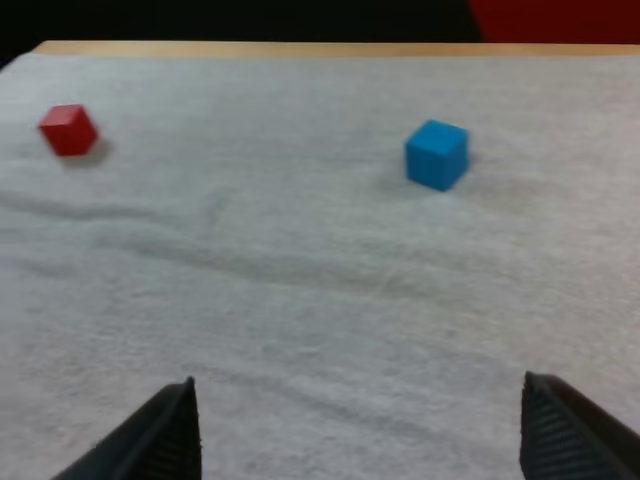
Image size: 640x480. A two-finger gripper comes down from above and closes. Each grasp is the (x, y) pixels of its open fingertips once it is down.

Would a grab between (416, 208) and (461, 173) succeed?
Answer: No

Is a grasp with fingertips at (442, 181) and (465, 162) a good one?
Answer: No

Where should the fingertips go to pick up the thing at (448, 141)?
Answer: [[417, 192], [481, 149]]

